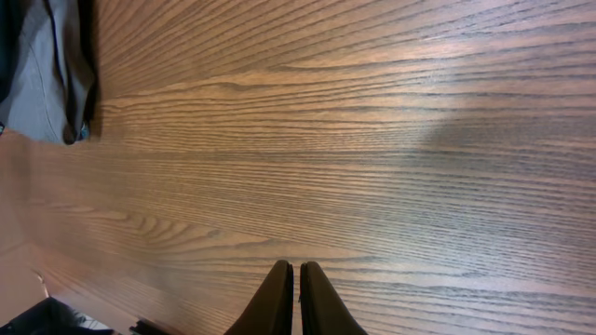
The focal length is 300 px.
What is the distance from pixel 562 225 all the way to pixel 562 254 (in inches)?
0.77

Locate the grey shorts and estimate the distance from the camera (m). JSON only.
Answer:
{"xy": [42, 69], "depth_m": 0.325}

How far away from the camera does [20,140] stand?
0.562m

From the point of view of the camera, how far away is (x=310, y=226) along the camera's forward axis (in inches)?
11.03

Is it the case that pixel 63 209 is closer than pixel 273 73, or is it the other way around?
pixel 273 73

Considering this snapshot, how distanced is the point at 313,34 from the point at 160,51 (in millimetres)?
179

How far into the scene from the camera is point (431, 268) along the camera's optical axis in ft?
0.765

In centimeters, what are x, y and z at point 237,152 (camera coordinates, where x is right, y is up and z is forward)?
(-5.8, 1.4, 30.0)

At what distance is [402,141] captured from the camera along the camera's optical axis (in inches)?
8.60

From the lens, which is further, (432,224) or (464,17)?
(432,224)

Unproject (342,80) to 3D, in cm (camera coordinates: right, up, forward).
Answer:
(3.5, 6.5, 22.8)

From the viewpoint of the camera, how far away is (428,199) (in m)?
0.220

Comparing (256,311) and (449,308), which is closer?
(256,311)

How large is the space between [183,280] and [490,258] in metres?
0.364

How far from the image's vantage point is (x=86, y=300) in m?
0.615

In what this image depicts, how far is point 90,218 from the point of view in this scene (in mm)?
501

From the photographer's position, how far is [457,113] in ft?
0.644

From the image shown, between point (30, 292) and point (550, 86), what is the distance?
40.02 inches
